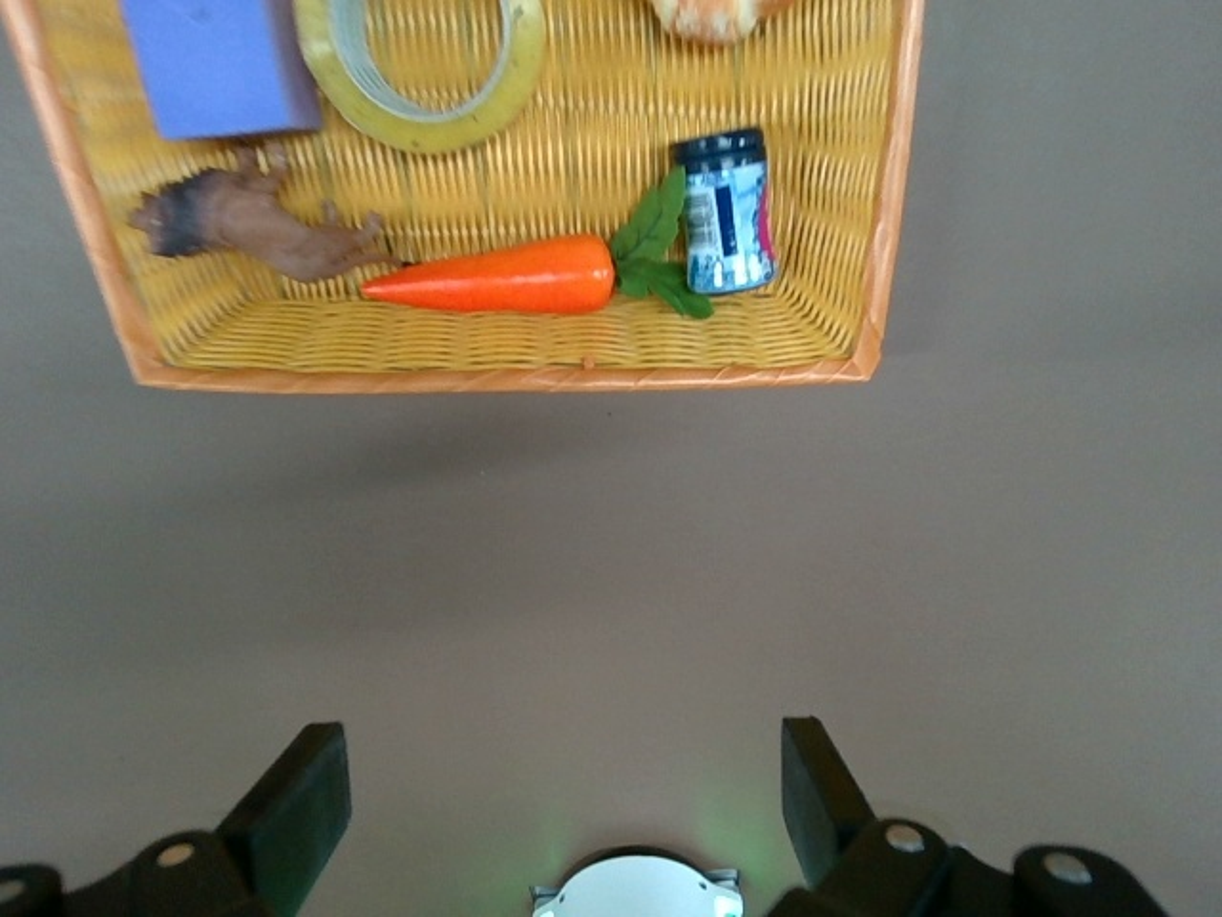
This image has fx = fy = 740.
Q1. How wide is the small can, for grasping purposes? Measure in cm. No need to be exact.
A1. 4

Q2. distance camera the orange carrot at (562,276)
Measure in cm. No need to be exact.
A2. 39

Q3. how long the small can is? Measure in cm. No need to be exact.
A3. 8

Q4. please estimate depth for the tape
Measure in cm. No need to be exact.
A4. 33

